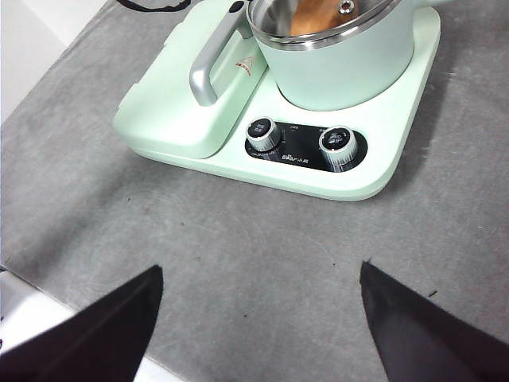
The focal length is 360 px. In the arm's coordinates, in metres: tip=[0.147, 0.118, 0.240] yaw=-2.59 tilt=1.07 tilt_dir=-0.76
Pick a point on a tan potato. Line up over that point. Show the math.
Tan potato: at (315, 15)
Spot straight below the gripper: (378, 380)
Error right in the picture ≈ 0.020 m (measured parallel to the ground, though from here the point appears left of the landing spot)
Error up in the picture ≈ 0.281 m
Picture right, in the arm's axes = (cos(yaw), sin(yaw)) = (cos(-2.59), sin(-2.59)) = (-0.852, -0.524)
Picture up, in the arm's axes = (-sin(yaw), cos(yaw)) = (0.524, -0.852)
Move = error right * picture right + error up * picture up = 0.020 * (-0.852, -0.524) + 0.281 * (0.524, -0.852) = (0.130, -0.250) m
New position = tip + move = (0.147, 0.118) + (0.130, -0.250) = (0.277, -0.132) m
Distance to move = sqrt(0.130^2 + (-0.250)^2) = 0.282 m
Lined up to begin with (within 0.02 m)? 0.282 >= 0.02, so no
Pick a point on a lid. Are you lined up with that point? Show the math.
Lid: at (160, 118)
Spot straight below the gripper: (378, 380)
Error right in the picture ≈ -0.187 m
Error up in the picture ≈ 0.275 m
Picture right, in the arm's axes = (cos(yaw), sin(yaw)) = (cos(-2.59), sin(-2.59)) = (-0.852, -0.524)
Picture up, in the arm's axes = (-sin(yaw), cos(yaw)) = (0.524, -0.852)
Move = error right * picture right + error up * picture up = -0.187 * (-0.852, -0.524) + 0.275 * (0.524, -0.852) = (0.303, -0.136) m
New position = tip + move = (0.147, 0.118) + (0.303, -0.136) = (0.450, -0.018) m
Distance to move = sqrt(0.303^2 + (-0.136)^2) = 0.332 m
Lined up (within 0.02 m)? 0.332 >= 0.02, so no
